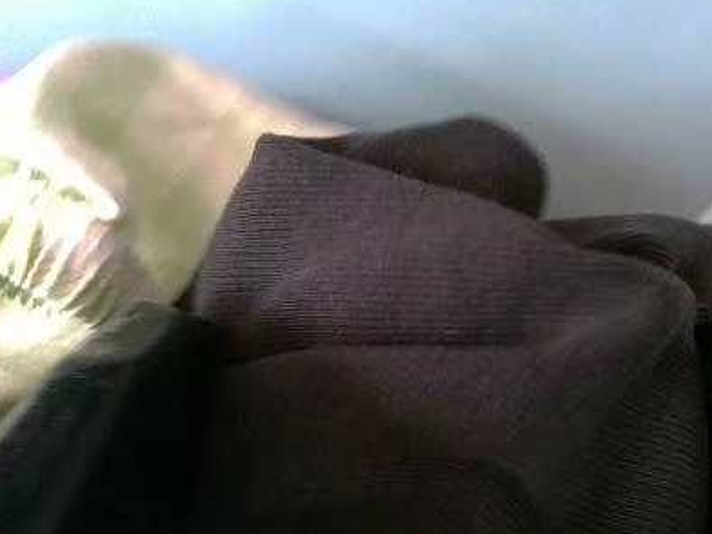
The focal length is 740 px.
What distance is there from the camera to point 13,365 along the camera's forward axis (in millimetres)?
97

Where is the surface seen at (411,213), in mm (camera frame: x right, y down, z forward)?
(7, -7, 92)

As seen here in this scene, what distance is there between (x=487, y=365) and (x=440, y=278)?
0.011m

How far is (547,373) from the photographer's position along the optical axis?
0.264 ft

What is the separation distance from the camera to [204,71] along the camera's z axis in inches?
5.44

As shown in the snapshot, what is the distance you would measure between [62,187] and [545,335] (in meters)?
0.070

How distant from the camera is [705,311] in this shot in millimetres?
92

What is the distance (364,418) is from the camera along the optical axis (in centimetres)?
8.6

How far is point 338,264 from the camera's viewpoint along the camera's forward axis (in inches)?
3.58

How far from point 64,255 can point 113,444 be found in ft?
0.137

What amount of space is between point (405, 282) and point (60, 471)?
0.042m

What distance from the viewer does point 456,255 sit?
87mm

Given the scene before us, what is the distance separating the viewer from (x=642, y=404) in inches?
3.16

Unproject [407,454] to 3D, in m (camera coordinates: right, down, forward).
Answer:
(0.006, 0.022, 0.083)

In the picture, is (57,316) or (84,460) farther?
(57,316)

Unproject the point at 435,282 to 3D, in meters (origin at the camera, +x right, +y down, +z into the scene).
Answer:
(0.009, 0.002, 0.086)

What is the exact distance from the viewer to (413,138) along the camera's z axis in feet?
0.368

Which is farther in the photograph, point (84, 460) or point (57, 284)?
point (57, 284)

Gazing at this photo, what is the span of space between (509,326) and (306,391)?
0.084ft

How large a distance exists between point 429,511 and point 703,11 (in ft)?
0.378
